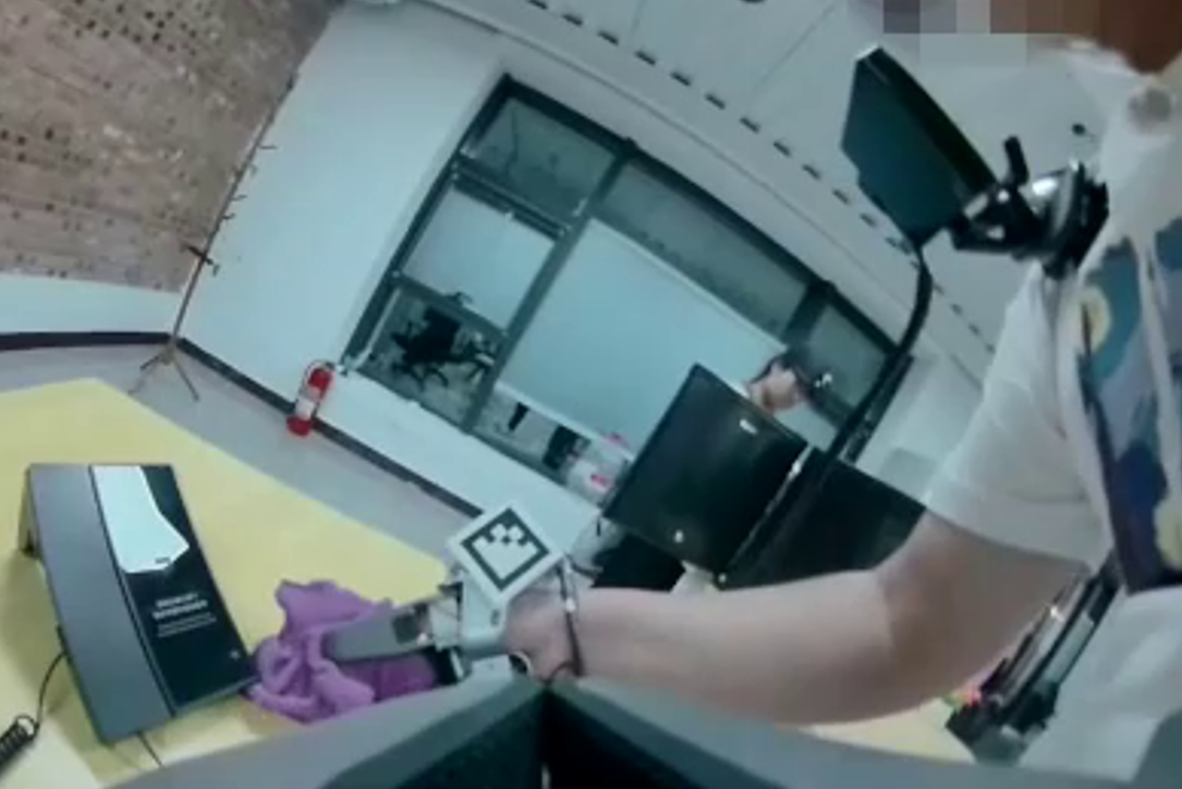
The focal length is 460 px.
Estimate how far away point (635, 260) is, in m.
2.786
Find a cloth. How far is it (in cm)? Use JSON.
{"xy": [303, 683], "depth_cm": 30.3}
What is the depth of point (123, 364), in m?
1.909
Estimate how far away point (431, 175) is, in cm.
244.4
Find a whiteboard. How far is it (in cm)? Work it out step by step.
Pixel: (622, 327)
Endpoints: (593, 429), (689, 280)
Size in pixels = √((689 − 593)² + (429 − 280)²) = 177 px
Real size ≈ 117.2 cm
Depth = focal length × real size / size in pixels = 460 × 117.2 / 177 = 304.6 cm
